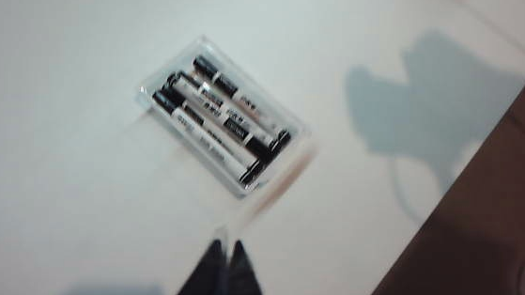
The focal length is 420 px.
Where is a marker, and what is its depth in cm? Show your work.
Position in the image: (185, 123)
Opposite edges: (153, 95), (247, 178)
Apparent size = sqrt((247 - 153)^2 + (178 - 95)^2) = 125 px
Real size: about 13.8 cm
Depth = focal length * real size / apparent size = 420 * 13.8 / 125 = 46.4 cm
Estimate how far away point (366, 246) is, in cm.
44.0
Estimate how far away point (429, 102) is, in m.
0.530
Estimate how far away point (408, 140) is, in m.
0.502
